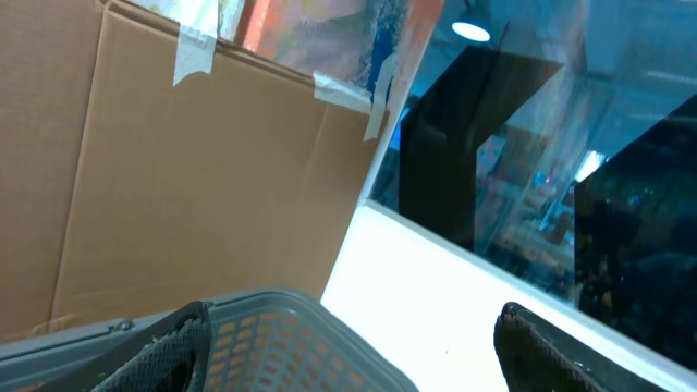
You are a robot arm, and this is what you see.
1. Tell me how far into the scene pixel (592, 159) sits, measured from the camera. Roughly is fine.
~64 cm
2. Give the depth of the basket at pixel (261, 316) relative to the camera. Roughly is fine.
~53 cm
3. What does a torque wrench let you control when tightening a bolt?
How tightly it's turned
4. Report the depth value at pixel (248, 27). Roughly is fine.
~49 cm
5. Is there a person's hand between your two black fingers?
No, there is no hand between them.
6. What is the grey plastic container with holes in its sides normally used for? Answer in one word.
Storage
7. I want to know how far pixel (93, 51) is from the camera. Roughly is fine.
~37 cm
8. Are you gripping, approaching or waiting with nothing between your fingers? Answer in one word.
Waiting
